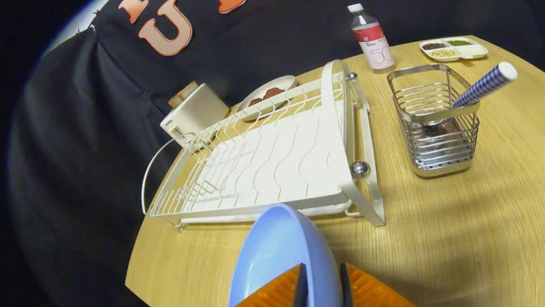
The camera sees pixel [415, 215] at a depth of 172 millimeters.
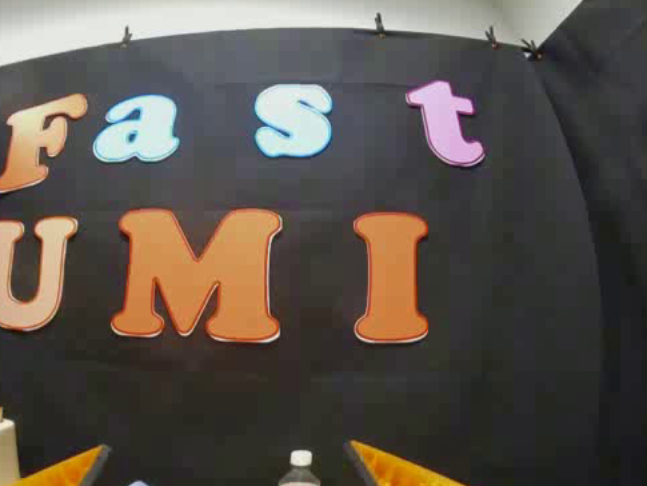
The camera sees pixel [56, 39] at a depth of 1183 millimeters.
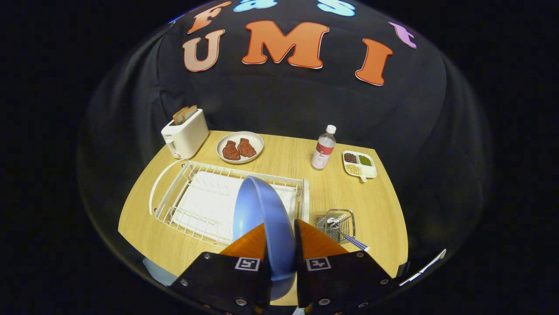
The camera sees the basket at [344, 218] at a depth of 312 millimeters.
